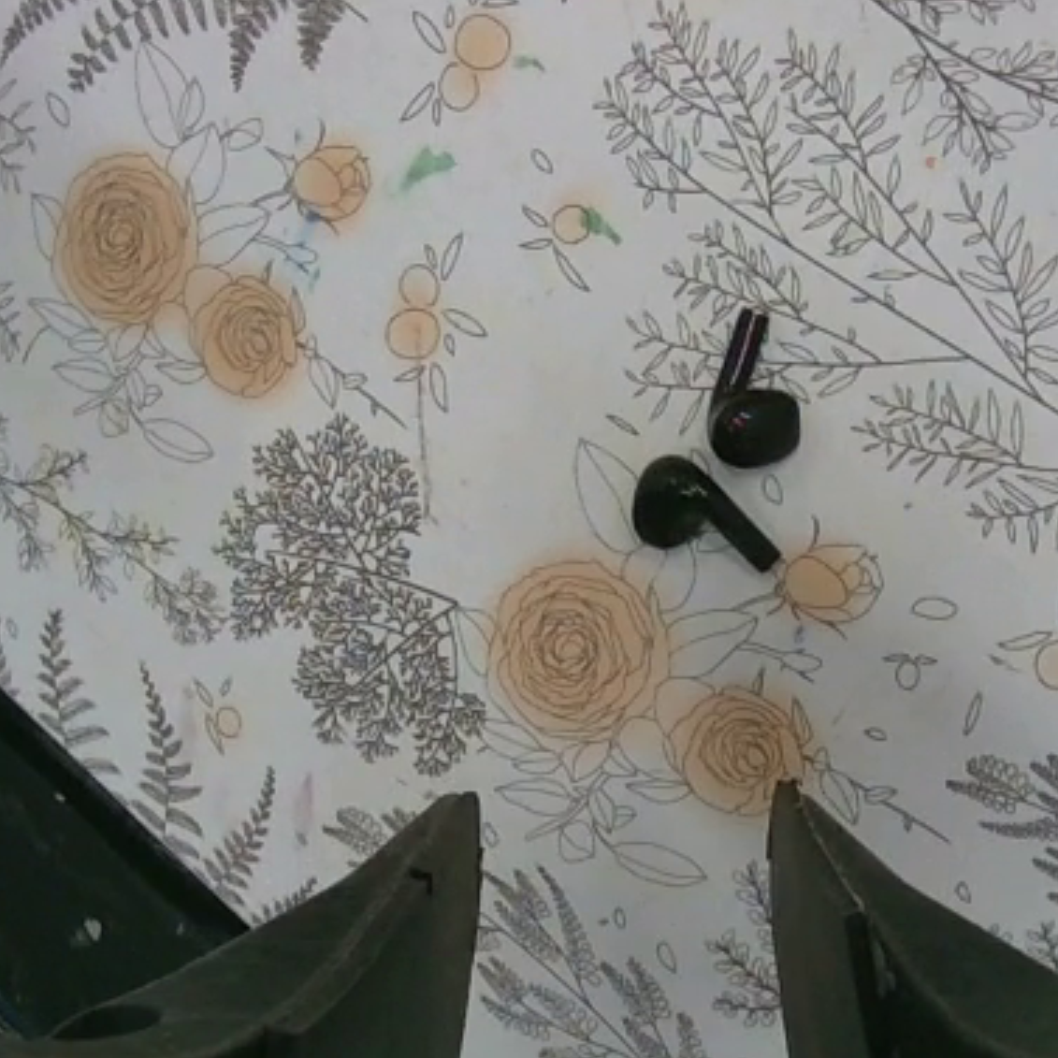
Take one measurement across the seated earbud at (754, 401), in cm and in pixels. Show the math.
Actual span: about 3.0 cm
Edge pixels: (754, 312), (754, 467)
Apparent span = 467 - 312 = 155 px
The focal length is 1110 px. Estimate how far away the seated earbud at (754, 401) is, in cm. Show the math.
Depth = focal length * actual span / apparent span = 1110 * 3.0 / 155 = 21.5 cm
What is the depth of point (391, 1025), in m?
0.092
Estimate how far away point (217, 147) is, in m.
0.249
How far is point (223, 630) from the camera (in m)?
0.263
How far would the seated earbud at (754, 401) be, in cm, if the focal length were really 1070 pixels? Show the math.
Depth = focal length * actual span / apparent span = 1070 * 3.0 / 155 = 20.7 cm
